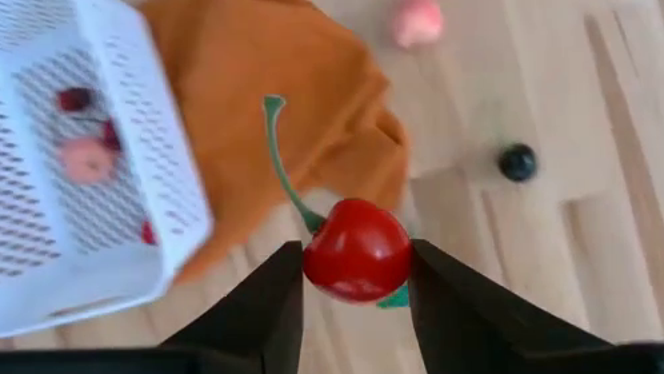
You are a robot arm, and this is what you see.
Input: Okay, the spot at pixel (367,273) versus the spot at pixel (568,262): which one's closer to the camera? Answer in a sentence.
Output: Of the spot at pixel (367,273) and the spot at pixel (568,262), the shallower in depth is the spot at pixel (367,273).
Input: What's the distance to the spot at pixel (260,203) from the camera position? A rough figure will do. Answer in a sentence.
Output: The spot at pixel (260,203) sits 301 mm from the camera.
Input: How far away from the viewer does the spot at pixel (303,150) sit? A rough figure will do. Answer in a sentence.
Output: The spot at pixel (303,150) appears at a camera distance of 291 mm.
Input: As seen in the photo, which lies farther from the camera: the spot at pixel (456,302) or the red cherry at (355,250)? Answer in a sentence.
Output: Measured from the camera, the farther of the spot at pixel (456,302) and the red cherry at (355,250) is the red cherry at (355,250).
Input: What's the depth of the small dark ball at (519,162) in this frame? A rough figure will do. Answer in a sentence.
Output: The camera is separated from the small dark ball at (519,162) by 277 mm.
